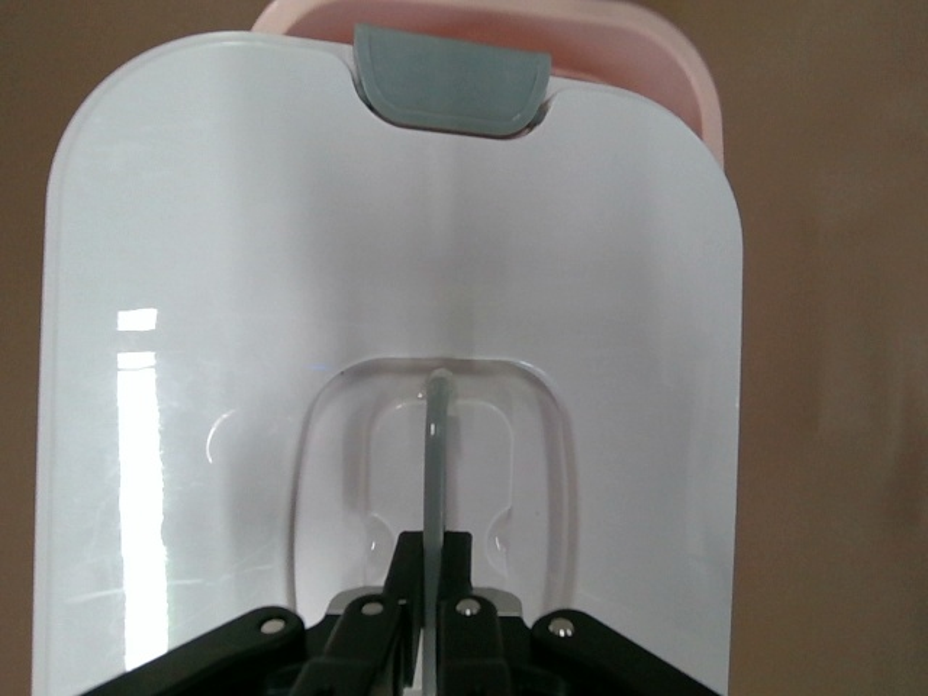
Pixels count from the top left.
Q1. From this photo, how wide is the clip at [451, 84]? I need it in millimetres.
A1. Approx. 29 millimetres

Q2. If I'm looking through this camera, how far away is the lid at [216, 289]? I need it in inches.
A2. Approx. 6.8 inches

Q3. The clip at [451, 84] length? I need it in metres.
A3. Approx. 0.061 metres

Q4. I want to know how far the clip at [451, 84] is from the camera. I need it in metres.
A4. Approx. 0.180 metres

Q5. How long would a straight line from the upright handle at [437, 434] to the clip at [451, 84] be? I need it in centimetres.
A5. Approx. 11.2 centimetres

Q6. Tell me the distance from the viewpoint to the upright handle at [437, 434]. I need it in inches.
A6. Approx. 6.9 inches

